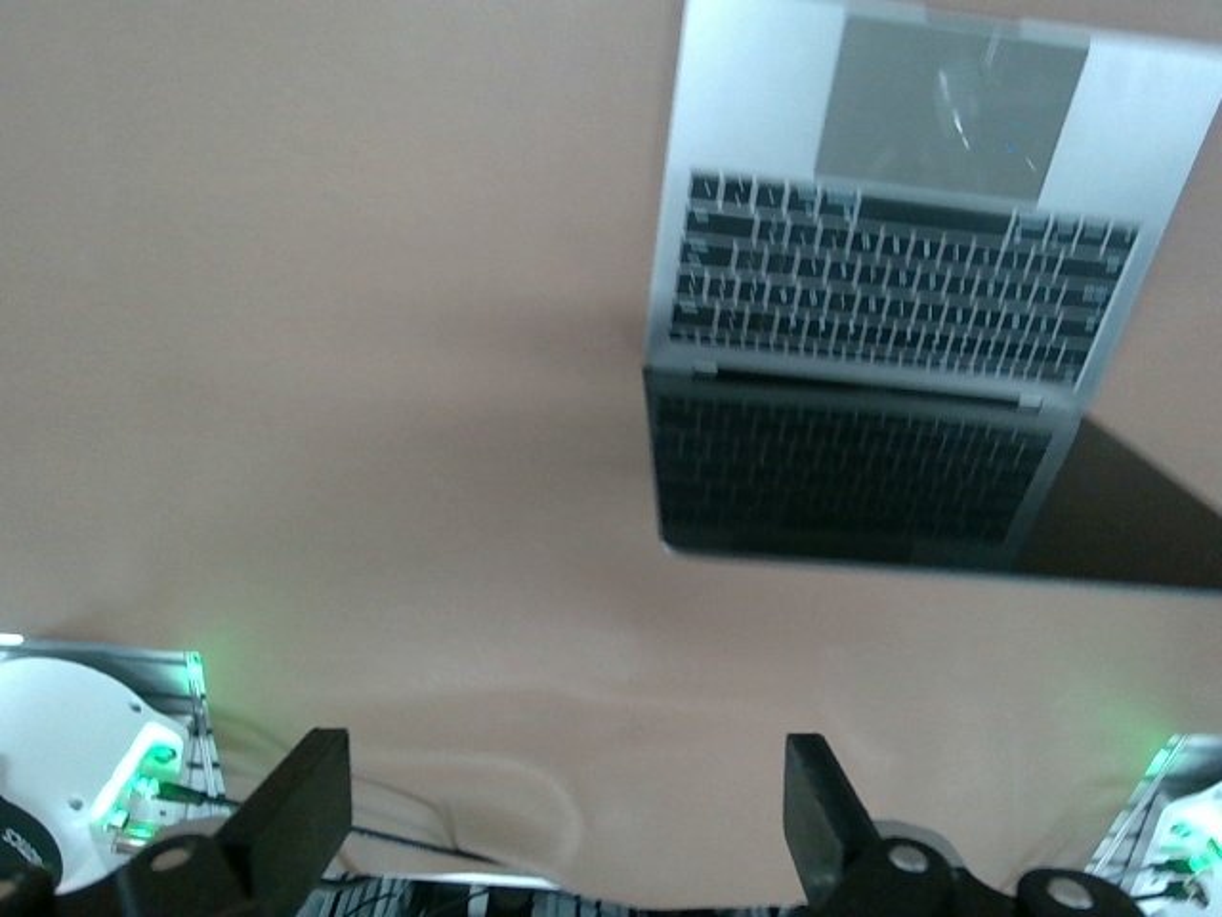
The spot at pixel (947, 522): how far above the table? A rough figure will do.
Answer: 157 millimeters.
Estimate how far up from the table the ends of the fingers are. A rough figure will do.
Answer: 338 millimeters.
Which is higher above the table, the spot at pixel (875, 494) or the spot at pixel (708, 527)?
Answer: The spot at pixel (708, 527).
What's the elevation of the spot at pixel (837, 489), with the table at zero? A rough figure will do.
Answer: 135 millimeters.
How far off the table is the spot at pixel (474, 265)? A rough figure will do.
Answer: 0 millimeters.
